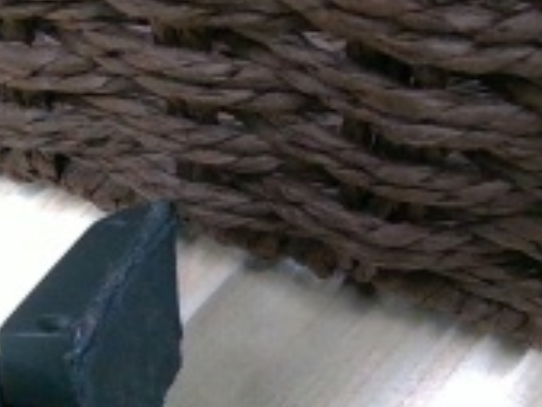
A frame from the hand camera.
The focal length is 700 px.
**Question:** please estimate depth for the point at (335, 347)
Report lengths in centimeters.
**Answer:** The camera is 12.1 centimeters from the point at (335, 347).

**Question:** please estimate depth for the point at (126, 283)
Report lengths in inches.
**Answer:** It's 3.0 inches away.

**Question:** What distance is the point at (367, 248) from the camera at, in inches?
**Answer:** 3.7 inches, roughly.

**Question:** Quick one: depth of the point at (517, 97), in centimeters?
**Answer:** 7.0 centimeters or so.

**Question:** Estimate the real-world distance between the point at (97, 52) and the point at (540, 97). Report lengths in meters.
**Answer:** Around 0.068 meters.

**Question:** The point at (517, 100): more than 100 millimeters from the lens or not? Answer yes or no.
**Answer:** no

